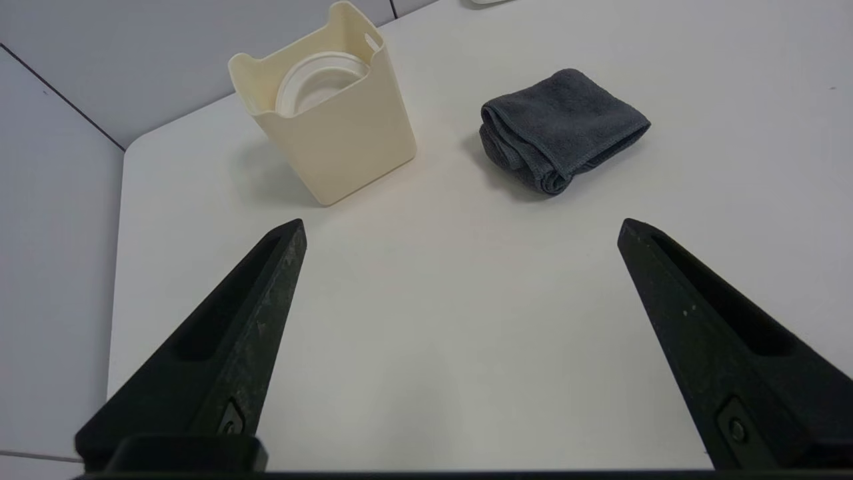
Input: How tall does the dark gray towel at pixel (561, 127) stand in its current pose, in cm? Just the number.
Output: 5.0
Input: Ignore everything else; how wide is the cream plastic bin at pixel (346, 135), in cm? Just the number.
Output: 10.8
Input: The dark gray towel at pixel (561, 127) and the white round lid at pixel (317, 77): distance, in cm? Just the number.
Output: 21.0
